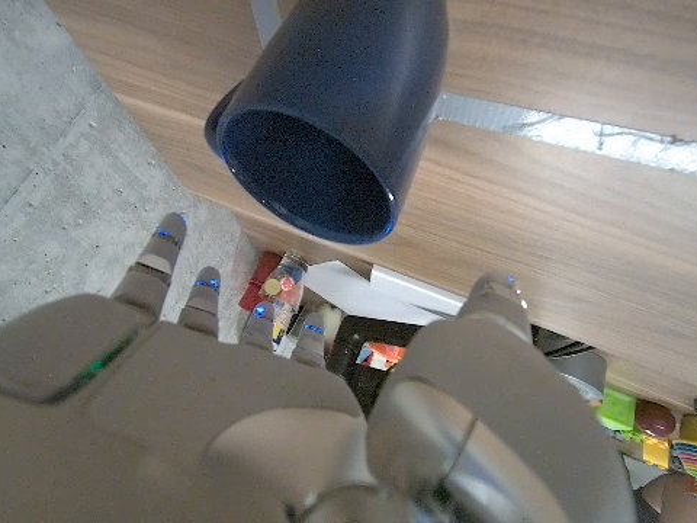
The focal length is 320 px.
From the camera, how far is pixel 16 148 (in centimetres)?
26.0

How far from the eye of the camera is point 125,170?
1.207ft

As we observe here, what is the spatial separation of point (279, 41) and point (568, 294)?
329mm

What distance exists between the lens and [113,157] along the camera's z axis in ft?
1.148

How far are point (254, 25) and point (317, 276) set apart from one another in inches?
20.62

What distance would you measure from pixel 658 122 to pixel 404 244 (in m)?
0.220

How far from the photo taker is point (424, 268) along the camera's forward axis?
0.401 meters

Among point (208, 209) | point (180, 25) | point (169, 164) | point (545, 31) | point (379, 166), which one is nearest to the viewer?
point (379, 166)

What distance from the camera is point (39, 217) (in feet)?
0.957

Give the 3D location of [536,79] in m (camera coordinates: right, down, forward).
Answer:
(0.093, -0.084, 0.174)

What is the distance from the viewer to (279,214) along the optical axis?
6.76 inches

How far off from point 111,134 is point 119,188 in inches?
2.29

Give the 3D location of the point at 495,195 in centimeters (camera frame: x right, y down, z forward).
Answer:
(10.8, -4.5, 25.3)

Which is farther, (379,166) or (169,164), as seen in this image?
(169,164)

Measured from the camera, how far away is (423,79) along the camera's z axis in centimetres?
13.3

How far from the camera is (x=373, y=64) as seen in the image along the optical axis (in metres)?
0.117

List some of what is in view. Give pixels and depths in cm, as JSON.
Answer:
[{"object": "dark blue cup", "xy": [323, 122], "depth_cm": 10.3}]

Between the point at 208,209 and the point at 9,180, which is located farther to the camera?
the point at 208,209
